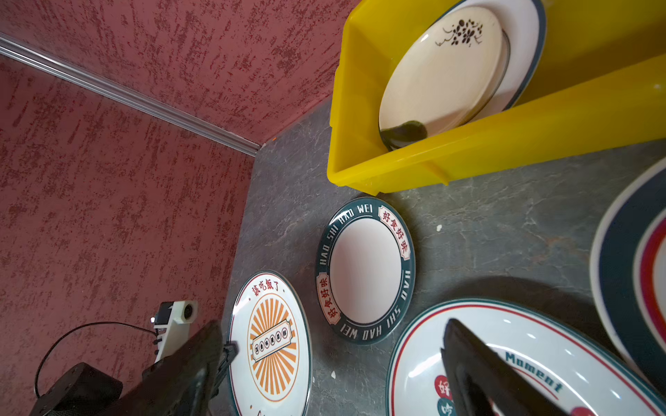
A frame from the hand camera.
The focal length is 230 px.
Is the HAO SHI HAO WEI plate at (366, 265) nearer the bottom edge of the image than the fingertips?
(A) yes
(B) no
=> (B)
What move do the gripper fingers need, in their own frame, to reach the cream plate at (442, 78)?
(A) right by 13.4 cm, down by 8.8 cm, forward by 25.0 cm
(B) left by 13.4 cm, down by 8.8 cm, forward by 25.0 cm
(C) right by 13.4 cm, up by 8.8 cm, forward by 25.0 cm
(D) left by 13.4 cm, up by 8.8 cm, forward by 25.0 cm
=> (C)
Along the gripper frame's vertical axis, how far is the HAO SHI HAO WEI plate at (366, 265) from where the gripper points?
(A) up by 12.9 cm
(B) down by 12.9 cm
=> (B)
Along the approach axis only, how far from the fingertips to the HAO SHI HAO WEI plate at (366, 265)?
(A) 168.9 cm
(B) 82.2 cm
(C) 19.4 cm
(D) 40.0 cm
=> (C)
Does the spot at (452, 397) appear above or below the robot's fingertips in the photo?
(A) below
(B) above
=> (A)
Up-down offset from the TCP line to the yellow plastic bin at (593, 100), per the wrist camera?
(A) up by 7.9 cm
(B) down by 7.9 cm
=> (A)
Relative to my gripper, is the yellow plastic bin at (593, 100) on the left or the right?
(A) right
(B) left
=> (A)
